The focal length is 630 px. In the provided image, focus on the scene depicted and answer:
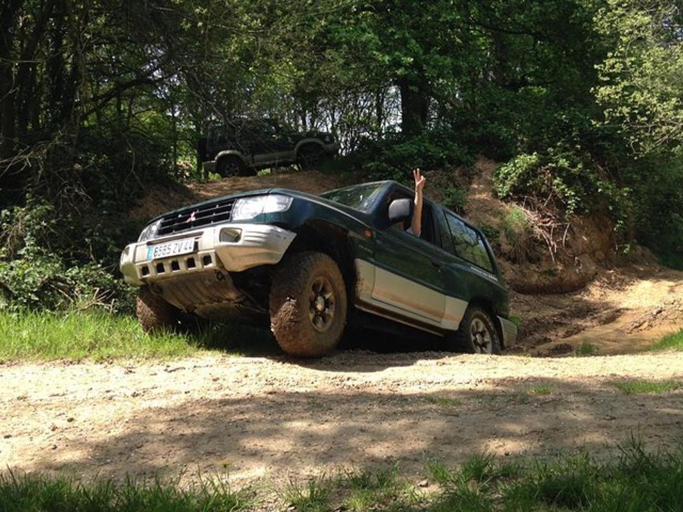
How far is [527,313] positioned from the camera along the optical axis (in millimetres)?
13605

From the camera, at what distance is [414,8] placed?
55.6ft

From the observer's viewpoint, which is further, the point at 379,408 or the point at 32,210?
the point at 32,210

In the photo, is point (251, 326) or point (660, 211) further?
point (660, 211)

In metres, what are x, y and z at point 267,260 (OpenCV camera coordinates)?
(-0.57, 0.03, 4.86)

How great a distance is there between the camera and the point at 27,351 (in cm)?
567

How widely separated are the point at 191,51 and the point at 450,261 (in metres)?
5.30

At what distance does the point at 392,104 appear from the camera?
20331 mm

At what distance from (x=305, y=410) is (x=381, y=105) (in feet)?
55.6

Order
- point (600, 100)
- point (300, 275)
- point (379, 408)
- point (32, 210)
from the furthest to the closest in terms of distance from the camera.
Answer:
point (600, 100)
point (32, 210)
point (300, 275)
point (379, 408)

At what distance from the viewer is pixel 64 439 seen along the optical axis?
3373mm

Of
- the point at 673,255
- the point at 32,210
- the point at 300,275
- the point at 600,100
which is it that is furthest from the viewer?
the point at 673,255

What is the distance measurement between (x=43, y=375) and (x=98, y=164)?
614 centimetres

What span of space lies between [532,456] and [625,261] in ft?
54.3

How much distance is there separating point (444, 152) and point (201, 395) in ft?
43.3

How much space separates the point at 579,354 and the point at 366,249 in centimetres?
518

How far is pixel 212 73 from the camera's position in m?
9.50

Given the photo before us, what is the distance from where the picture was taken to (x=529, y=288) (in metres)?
14.9

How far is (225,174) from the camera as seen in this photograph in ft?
63.0

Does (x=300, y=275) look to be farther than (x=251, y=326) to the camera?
No

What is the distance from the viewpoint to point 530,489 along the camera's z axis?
2.47 m

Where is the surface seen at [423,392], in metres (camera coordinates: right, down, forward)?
(0.59, 0.99, 4.53)

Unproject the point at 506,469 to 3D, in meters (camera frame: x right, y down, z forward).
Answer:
(0.72, 0.94, 2.73)
